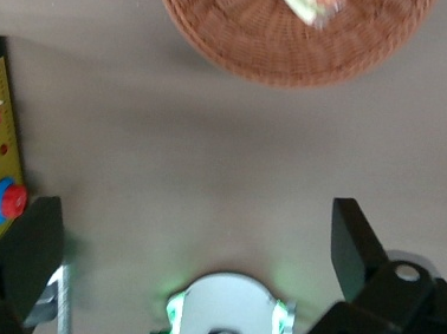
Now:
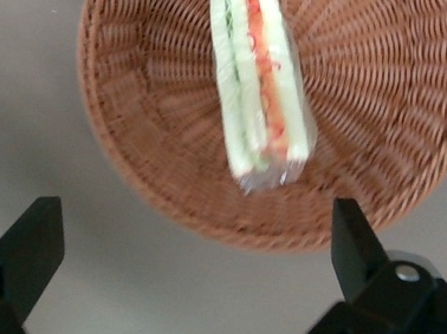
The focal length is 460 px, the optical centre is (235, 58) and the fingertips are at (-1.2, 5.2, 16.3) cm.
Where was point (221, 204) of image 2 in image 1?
[315, 60]
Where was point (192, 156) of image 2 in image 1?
[279, 44]
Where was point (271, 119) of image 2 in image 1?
out of view
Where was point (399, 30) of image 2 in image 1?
out of view
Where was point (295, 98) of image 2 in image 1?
out of view
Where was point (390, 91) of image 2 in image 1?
out of view
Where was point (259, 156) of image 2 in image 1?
[316, 4]
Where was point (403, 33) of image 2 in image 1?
out of view
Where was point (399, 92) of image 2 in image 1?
out of view
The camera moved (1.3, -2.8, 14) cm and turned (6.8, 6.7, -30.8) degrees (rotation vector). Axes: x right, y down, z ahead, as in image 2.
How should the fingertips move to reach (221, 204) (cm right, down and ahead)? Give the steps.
In image 1: (315, 60)
Lens distortion: small
Corrected for the turn = (315, 60) rotated by (-6.8, -6.7, 30.8) degrees = (237, 139)
Parallax in y = 139 − 204 = -65 px
Pixels from centre = 139 − 58 = 81 px
Depth = (focal length × move down − pixels from centre × move ahead) / parallax = (460 × (-2.8) − 81 × 14) / (-65) = (-1288 − 1134) / (-65) = -2422 / (-65) = 37.3 cm
Right of the camera = (x − centre x) × depth / focal length = (221 − 235) × 37.3 / 460 = -1.1 cm
Down from the camera = (y − centre y) × depth / focal length = (204 − 58) × 37.3 / 460 = 11.8 cm
Offset = (right, down, depth) − fingertips = (-1.1, 11.8, 37.3) − (-1.2, 5.2, 16.3) = (0.1, 6.6, 21.0) cm
Between the fingers? no
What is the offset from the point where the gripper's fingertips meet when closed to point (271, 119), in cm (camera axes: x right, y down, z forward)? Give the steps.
In image 1: out of view, so can't triangulate
Estimated depth ≈ 27.2 cm
Right of the camera = (x − centre x) × depth / focal length = (271 − 235) × 27.2 / 460 = 2.1 cm
Down from the camera = (y − centre y) × depth / focal length = (119 − 58) × 27.2 / 460 = 3.6 cm
Offset = (right, down, depth) − fingertips = (2.1, 3.6, 27.2) − (-1.2, 5.2, 16.3) = (3.3, -1.6, 10.9) cm
Between the fingers? no
